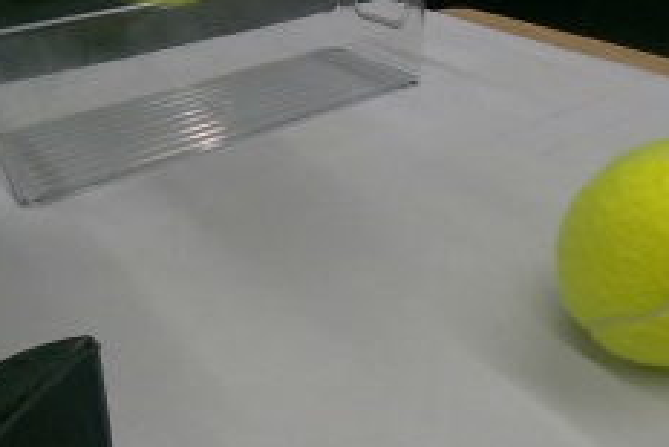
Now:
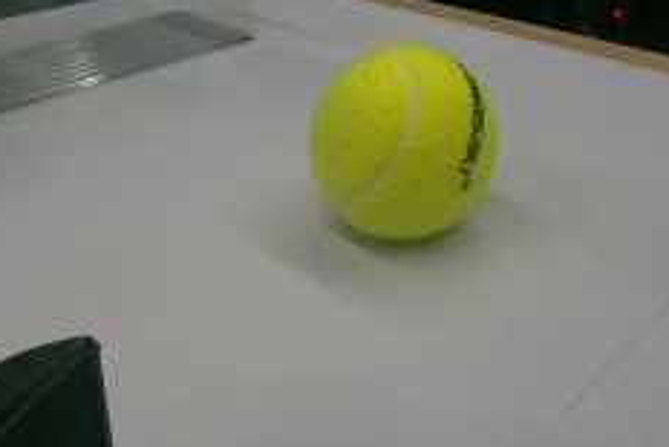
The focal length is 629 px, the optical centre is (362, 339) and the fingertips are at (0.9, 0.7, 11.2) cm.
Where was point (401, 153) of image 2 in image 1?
out of view
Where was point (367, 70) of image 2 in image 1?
[662, 177]
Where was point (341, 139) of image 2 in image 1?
[622, 258]
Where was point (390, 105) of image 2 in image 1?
out of view
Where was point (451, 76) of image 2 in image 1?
out of view
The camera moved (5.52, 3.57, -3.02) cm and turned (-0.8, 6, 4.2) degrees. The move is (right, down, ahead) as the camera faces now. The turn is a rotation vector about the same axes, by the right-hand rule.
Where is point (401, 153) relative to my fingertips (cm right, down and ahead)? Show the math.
Same point in image 1: out of view, so can't triangulate
Depth by eye ≈ 19.4 cm
Right of the camera = (x - centre x) · depth / focal length = (401 - 362) · 19.4 / 629 = 1.2 cm
Down from the camera = (y - centre y) · depth / focal length = (153 - 339) · 19.4 / 629 = -5.7 cm
Offset = (right, down, depth) - fingertips = (1.2, -5.7, 19.4) - (0.9, 0.7, 11.2) = (0.3, -6.4, 8.2) cm
Is that point where the fingertips would close? no
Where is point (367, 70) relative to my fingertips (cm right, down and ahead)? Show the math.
Same point in image 1: (662, 177)
Lens distortion: small
With the camera's turn undone = (662, 177) rotated by (0.8, -6, -4.2) degrees = (573, 156)
Parallax in x = 573 - 367 = 206 px
Pixels from centre = 573 - 362 = 211 px
Depth = (focal length · move right - pixels from centre · move ahead) / parallax = (629 · 5.52 - 211 · (-3.02)) / 206 = (3472.08 - (-637.22)) / 206 = 4109.3 / 206 = 19.9 cm
Right of the camera = (x - centre x) · depth / focal length = (367 - 362) · 19.9 / 629 = 0.2 cm
Down from the camera = (y - centre y) · depth / focal length = (70 - 339) · 19.9 / 629 = -8.5 cm
Offset = (right, down, depth) - fingertips = (0.2, -8.5, 19.9) - (0.9, 0.7, 11.2) = (-0.7, -9.2, 8.7) cm
Is that point where the fingertips would close? no
